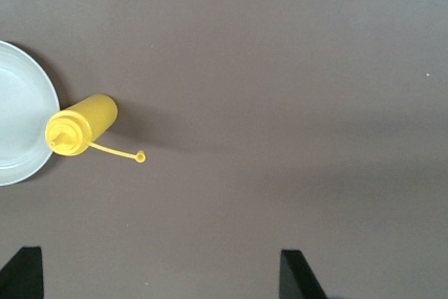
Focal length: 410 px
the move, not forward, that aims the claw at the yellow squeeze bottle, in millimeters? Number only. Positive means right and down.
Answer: -102, -14
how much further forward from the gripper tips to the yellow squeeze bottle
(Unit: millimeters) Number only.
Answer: 239
